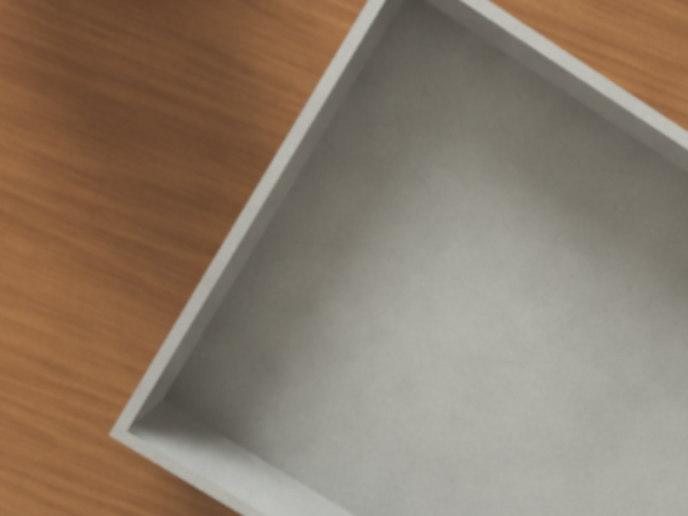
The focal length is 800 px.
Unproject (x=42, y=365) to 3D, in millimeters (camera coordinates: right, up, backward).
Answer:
(-73, -26, -203)

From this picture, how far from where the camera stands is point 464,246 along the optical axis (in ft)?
0.608

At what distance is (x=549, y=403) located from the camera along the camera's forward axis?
18.7 cm

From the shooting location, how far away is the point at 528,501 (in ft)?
0.625

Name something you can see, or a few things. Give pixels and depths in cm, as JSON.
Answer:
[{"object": "tray", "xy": [603, 384], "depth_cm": 18.5}]

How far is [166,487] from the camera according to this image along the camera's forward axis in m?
0.203

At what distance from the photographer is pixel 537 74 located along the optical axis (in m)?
0.179

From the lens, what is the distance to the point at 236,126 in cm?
19.1

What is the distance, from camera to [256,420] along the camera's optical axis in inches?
7.70

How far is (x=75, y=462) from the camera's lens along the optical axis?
0.672 ft
